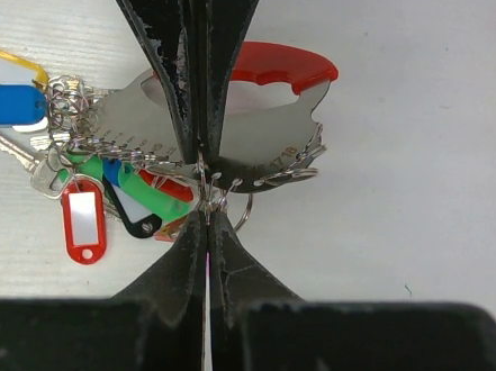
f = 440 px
If the photo is rotated 90 degrees clockwise, which ends up farther left: the red tag near (83, 208) or the red curved plastic grip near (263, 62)?
(1) the red curved plastic grip
(2) the red tag
(2) the red tag
Turned a quarter turn clockwise, would the red curved plastic grip sit above the red tag near (83, 208) in the picture?
(1) no
(2) yes
(1) no
Printed on a clear overhead transparency and flipped over, which side of the red tag near (83, 208) would the red curved plastic grip show up on, left or right?
(1) right
(2) left
(2) left
Treated as a south-up map, would the red curved plastic grip lie to the south of the red tag near (83, 208)?
(1) yes
(2) no
(1) yes
